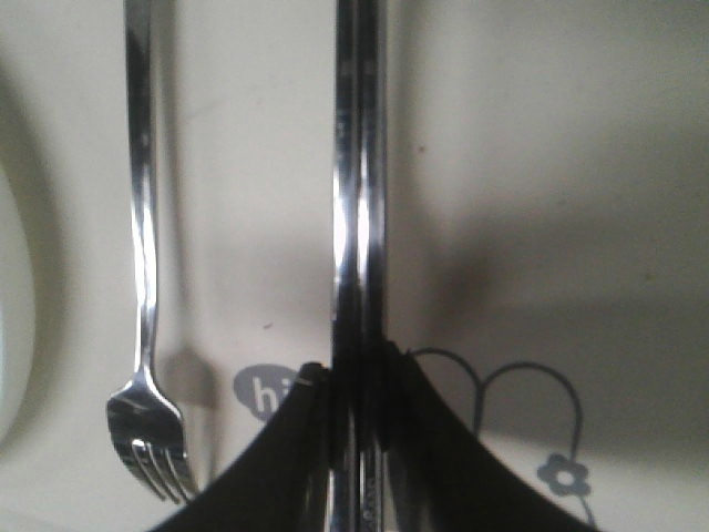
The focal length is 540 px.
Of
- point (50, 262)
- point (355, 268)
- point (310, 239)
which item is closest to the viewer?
point (355, 268)

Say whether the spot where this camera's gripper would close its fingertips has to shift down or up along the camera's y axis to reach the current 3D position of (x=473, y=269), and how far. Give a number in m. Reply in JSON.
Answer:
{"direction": "up", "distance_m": 0.028}

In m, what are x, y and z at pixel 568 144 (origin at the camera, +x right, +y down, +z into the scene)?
(0.046, -0.023, 0.115)

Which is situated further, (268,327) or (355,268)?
(268,327)

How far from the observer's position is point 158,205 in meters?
0.15

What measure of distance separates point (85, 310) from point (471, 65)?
4.96 inches

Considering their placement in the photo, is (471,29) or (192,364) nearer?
(471,29)

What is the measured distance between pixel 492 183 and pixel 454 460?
0.07 meters

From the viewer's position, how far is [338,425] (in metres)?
0.12

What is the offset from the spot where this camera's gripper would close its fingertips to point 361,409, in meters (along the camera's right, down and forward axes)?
(-0.001, 0.002, 0.001)

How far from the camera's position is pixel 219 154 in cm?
13.8

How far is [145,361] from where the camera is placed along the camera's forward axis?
0.480 feet

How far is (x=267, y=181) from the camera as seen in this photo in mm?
136

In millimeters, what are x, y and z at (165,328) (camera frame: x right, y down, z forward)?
(-52, 21, 155)

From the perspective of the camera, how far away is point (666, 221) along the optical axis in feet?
0.37

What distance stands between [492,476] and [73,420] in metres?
0.15

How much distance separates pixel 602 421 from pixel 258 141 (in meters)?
0.10

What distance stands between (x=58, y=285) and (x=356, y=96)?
0.11 m

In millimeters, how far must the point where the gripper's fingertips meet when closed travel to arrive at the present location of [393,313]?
26

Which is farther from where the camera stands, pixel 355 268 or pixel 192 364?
pixel 192 364

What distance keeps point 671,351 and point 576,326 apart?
2.0cm

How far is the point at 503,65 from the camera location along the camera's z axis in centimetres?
11.5

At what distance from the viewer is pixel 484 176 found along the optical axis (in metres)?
0.12

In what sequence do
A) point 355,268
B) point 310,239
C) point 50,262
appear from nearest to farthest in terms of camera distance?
point 355,268 → point 310,239 → point 50,262

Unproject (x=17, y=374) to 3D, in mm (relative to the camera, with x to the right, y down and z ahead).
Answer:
(-94, 34, 156)

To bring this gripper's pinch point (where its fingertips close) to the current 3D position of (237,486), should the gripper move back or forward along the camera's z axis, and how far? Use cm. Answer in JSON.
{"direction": "back", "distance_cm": 4.5}

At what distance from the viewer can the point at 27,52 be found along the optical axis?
0.481 feet
